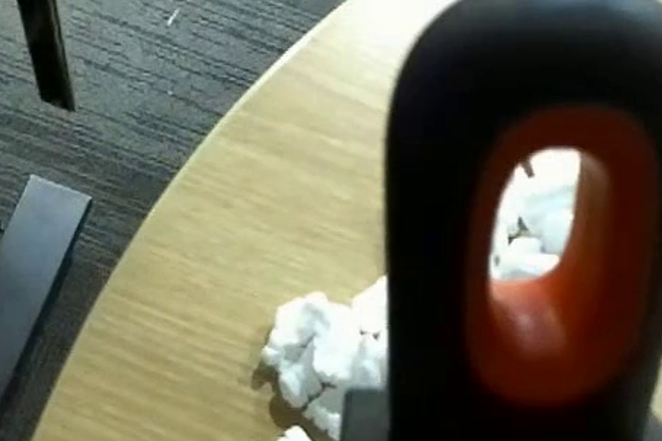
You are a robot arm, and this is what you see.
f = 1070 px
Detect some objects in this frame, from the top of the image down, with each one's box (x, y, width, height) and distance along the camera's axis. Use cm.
1. white foam piece: [349, 275, 39, 60]; 41.1 cm
2. white foam piece: [260, 293, 67, 75]; 40.4 cm
3. white foam piece: [310, 306, 52, 80]; 39.8 cm
4. white foam piece: [275, 352, 49, 57]; 39.7 cm

